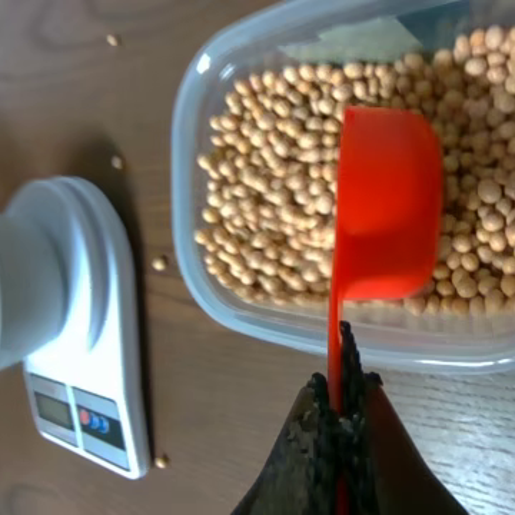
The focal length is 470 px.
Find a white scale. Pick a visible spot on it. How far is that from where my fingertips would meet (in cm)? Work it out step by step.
Where the fingertips would meet: pixel (326, 425), depth ~ 9.5 cm
White scale: pixel (82, 372), depth ~ 34.7 cm
Forward = object depth - fingertip depth = 34.7 - 9.5 = 25.2 cm
Right of the fingertips ~ -18.4 cm
Down from the fingertips ~ 5.4 cm
Distance = sqrt(forward**2 + right**2 + down**2) = sqrt(25.2**2 + (-18.4)**2 + 5.4**2) = 31.7 cm
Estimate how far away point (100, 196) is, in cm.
33.6
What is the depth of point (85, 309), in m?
0.313
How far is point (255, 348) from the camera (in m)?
0.275
